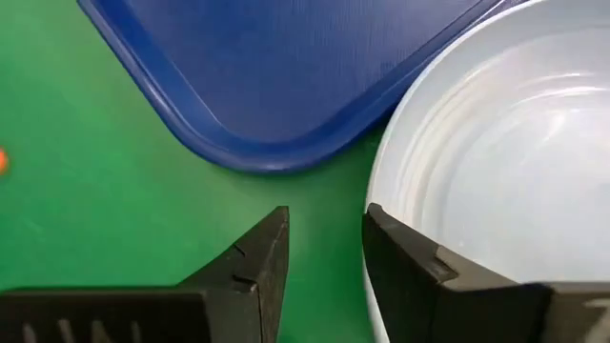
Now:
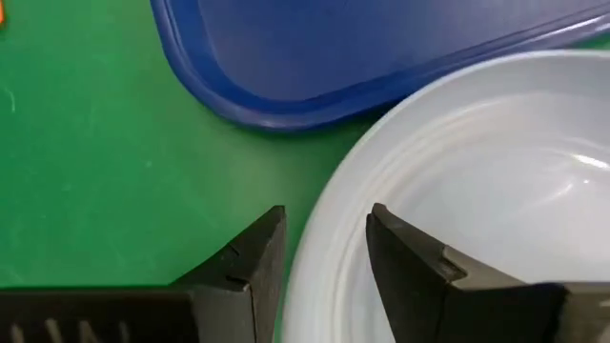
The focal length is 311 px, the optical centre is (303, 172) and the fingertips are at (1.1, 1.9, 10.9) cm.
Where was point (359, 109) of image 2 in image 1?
[369, 121]
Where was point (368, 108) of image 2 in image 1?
[376, 117]
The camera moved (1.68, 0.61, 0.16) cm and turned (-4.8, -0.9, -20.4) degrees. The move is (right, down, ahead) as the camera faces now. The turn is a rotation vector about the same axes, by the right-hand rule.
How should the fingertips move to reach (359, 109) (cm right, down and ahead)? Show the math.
Match in image 1: (369, 121)
Lens distortion: small
Corrected for the turn = (369, 121) rotated by (4.8, 0.9, 20.4) degrees = (394, 122)
Disparity in x = 394 − 359 = 35 px
Pixels from centre = 394 − 303 = 91 px
Depth = (focal length × move right − pixels from centre × move ahead) / disparity = (311 × 1.68 − 91 × 0.16) / 35 = (522.48 − 14.56) / 35 = 507.92 / 35 = 14.5 cm
Right of the camera = (x − centre x) × depth / focal length = (359 − 303) × 14.5 / 311 = 2.6 cm
Down from the camera = (y − centre y) × depth / focal length = (109 − 172) × 14.5 / 311 = -2.9 cm
Offset = (right, down, depth) − fingertips = (2.6, -2.9, 14.5) − (1.1, 1.9, 10.9) = (1.5, -4.8, 3.6) cm
Between the fingers? no
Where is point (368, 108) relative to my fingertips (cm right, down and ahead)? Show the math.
Match in image 1: (376, 117)
Lens distortion: small
Corrected for the turn = (376, 117) rotated by (4.8, 0.9, 20.4) degrees = (402, 121)
Disparity in x = 402 − 368 = 34 px
Pixels from centre = 402 − 303 = 99 px
Depth = (focal length × move right − pixels from centre × move ahead) / disparity = (311 × 1.68 − 99 × 0.16) / 34 = (522.48 − 15.84) / 34 = 506.64 / 34 = 14.9 cm
Right of the camera = (x − centre x) × depth / focal length = (368 − 303) × 14.9 / 311 = 3.1 cm
Down from the camera = (y − centre y) × depth / focal length = (108 − 172) × 14.9 / 311 = -3.1 cm
Offset = (right, down, depth) − fingertips = (3.1, -3.1, 14.9) − (1.1, 1.9, 10.9) = (2.0, -5.0, 4.0) cm
Between the fingers? no
